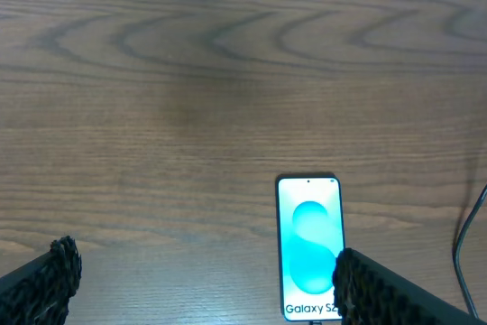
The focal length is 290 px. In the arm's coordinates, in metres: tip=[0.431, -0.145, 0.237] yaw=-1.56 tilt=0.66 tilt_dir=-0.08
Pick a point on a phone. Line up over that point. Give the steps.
Phone: pixel (309, 211)
Spot straight below the gripper: (190, 235)
Gap right in the image: about 0.135 m
Gap up in the image: about 0.028 m
Image right, in the arm's axes = (cos(yaw), sin(yaw)) = (cos(-1.56), sin(-1.56)) = (0.011, -1.000)
Image up, in the arm's axes = (-sin(yaw), cos(yaw)) = (1.000, 0.011)
Move = gap right * image right + gap up * image up = 0.135 * (0.011, -1.000) + 0.028 * (1.000, 0.011) = (0.029, -0.135) m
New position = tip + move = (0.431, -0.145) + (0.029, -0.135) = (0.460, -0.280) m
Length of the move = sqrt(0.029^2 + (-0.135)^2) = 0.138 m
Lined up already (within 0.02 m)? 0.138 >= 0.02, so no
